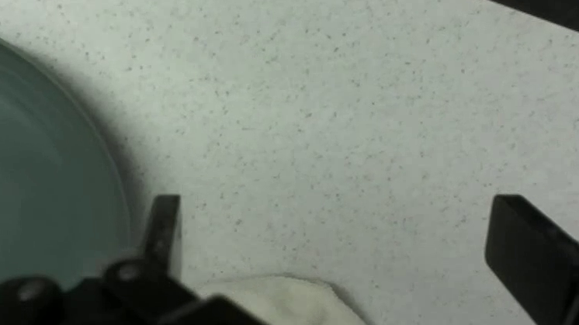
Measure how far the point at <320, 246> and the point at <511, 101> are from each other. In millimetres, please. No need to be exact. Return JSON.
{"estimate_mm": 140}

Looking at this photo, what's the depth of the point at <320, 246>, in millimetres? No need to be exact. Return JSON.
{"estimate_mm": 362}

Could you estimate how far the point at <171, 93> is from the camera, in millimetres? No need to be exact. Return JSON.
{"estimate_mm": 322}

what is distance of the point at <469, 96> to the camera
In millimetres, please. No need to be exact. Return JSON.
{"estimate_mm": 344}

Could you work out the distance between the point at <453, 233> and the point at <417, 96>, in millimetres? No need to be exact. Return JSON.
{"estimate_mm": 91}

